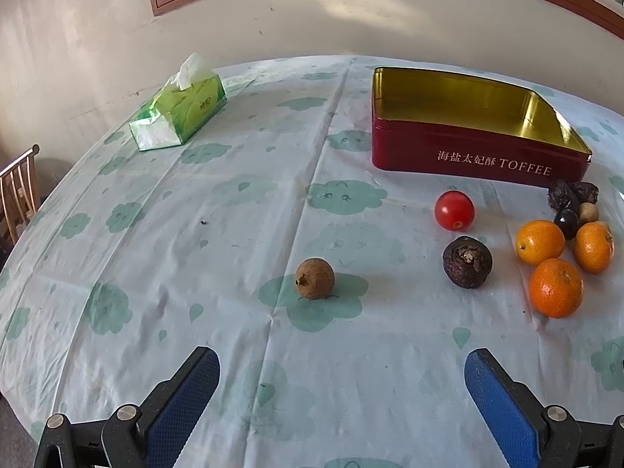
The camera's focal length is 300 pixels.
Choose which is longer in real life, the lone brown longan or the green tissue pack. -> The green tissue pack
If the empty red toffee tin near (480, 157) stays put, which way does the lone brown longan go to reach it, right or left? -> Right
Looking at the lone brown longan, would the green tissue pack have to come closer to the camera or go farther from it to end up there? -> Closer
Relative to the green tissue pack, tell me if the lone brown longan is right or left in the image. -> Right
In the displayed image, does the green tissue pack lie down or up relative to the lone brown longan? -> Up
